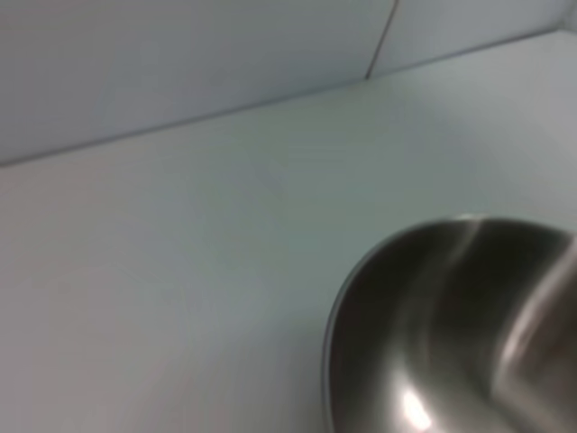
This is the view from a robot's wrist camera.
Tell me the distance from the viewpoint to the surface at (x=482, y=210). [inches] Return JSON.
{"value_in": 16.6}
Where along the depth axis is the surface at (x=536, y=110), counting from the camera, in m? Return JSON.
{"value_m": 0.551}
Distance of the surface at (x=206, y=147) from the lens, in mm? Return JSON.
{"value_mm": 408}
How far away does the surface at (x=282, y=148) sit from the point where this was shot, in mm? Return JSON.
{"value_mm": 427}
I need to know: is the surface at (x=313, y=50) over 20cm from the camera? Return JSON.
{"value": true}
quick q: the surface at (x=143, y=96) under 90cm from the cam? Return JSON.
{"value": true}
